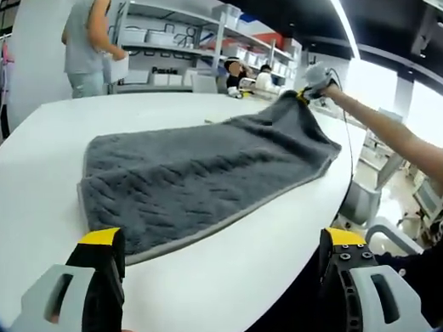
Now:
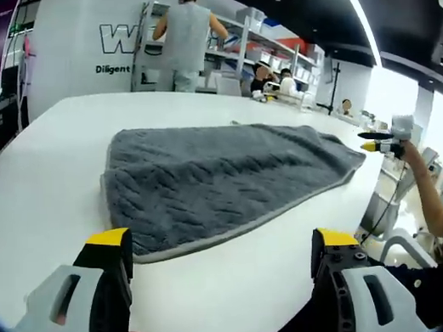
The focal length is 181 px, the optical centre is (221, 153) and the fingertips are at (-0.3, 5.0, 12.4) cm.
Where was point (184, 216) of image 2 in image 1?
[157, 219]
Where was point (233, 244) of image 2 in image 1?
[204, 243]
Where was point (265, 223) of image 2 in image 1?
[235, 222]
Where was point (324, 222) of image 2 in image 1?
[298, 217]
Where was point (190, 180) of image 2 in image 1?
[161, 183]
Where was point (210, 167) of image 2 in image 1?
[181, 169]
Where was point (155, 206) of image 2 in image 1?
[129, 211]
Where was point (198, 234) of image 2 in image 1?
[170, 236]
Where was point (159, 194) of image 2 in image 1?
[133, 199]
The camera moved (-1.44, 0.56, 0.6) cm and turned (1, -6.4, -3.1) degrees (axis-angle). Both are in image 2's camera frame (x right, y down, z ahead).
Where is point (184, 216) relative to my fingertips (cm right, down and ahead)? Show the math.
Match in image 1: (157, 219)
Lens distortion: small
With the camera's turn undone = (157, 219) rotated by (-1, 6.4, 3.1) degrees = (175, 217)
Shift in x = 175 − 184 = -9 px, too small to triangulate
Estimated depth ≈ 16.9 cm
Right of the camera ≈ -3.6 cm
Down from the camera ≈ 6.2 cm
Offset = (right, down, depth) − fingertips = (-3.6, 6.2, 16.9) − (-0.3, 5.0, 12.4) = (-3.3, 1.2, 4.5) cm
Between the fingers? no
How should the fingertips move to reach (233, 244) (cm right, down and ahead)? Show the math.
Match in image 1: (204, 243)
Lens distortion: too large to triangulate
Estimated depth ≈ 15.2 cm
Right of the camera ≈ 1.1 cm
Down from the camera ≈ 8.4 cm
Offset = (right, down, depth) − fingertips = (1.1, 8.4, 15.2) − (-0.3, 5.0, 12.4) = (1.4, 3.4, 2.8) cm
Between the fingers? no
